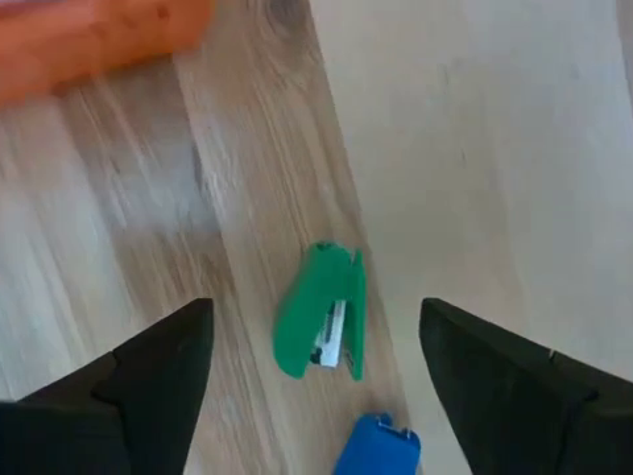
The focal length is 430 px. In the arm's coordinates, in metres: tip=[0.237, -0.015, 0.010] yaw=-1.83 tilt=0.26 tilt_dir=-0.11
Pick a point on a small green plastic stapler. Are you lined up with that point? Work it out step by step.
Small green plastic stapler: at (321, 313)
Going straight down, the gripper lands at: (318, 304)
Offset right in the picture ~ 0.001 m
Offset up in the picture ~ -0.002 m
Picture right, in the arm's axes = (cos(yaw), sin(yaw)) = (cos(-1.83), sin(-1.83)) = (-0.256, -0.967)
Picture up, in the arm's axes = (-sin(yaw), cos(yaw)) = (0.967, -0.256)
Move = offset right * picture right + offset up * picture up = 0.001 * (-0.256, -0.967) + (-0.002) * (0.967, -0.256) = (-0.002, 0.000) m
Goal = tip + move = (0.237, -0.015) + (-0.002, 0.000) = (0.235, -0.015) m
Length of the move = sqrt((-0.002)**2 + 0.000**2) = 0.002 m
Lined up (within 0.02 m)? 0.002 < 0.02, so yes
